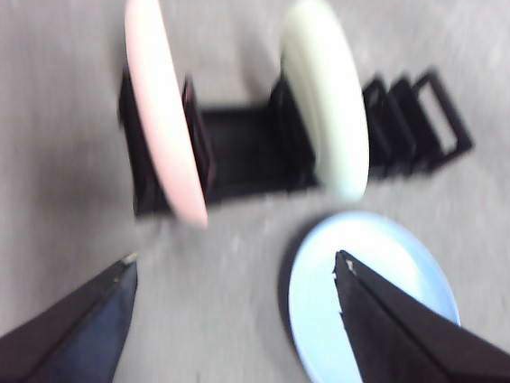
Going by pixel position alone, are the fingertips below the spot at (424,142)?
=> yes
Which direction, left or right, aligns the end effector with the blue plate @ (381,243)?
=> right
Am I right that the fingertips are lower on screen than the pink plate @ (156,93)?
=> yes
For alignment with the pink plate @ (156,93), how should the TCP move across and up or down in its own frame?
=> left: 0.053 m, up: 0.023 m
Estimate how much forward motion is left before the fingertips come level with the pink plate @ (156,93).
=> 0.158 m
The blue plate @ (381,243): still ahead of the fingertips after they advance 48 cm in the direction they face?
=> no
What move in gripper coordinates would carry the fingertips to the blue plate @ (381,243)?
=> right: 0.169 m, down: 0.183 m, forward: 0.317 m
